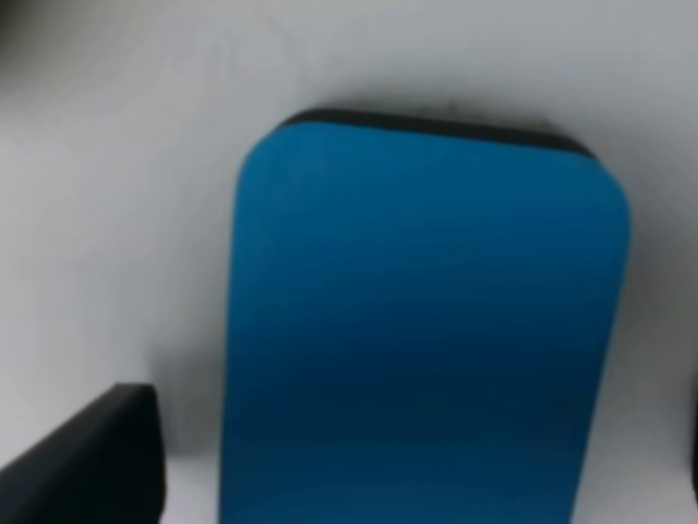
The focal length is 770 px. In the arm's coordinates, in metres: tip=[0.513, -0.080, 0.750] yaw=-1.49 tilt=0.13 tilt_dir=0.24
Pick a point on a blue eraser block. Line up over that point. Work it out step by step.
Blue eraser block: pixel (417, 320)
Going straight down, the gripper lands at: (423, 413)
Error right in the picture: about -0.001 m
Error up in the picture: about 0.016 m
Picture right, in the arm's axes = (cos(yaw), sin(yaw)) = (cos(-1.49), sin(-1.49)) = (0.081, -0.997)
Picture up, in the arm's axes = (-sin(yaw), cos(yaw)) = (0.997, 0.081)
Move = error right * picture right + error up * picture up = -0.001 * (0.081, -0.997) + 0.016 * (0.997, 0.081) = (0.016, 0.002) m
New position = tip + move = (0.513, -0.080) + (0.016, 0.002) = (0.529, -0.078) m
Length of the move = sqrt(0.016^2 + 0.002^2) = 0.016 m
Lined up already (within 0.02 m)? 0.016 < 0.02, so yes
